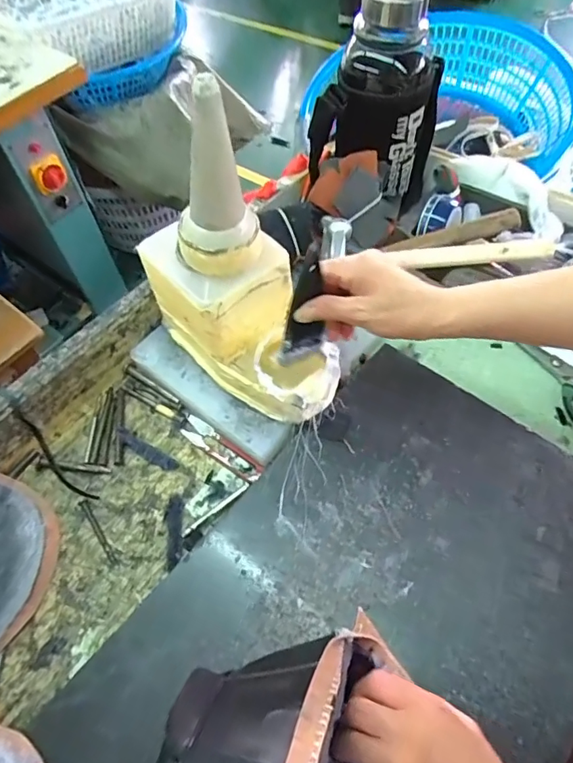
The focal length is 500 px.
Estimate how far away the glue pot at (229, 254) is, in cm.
44.1
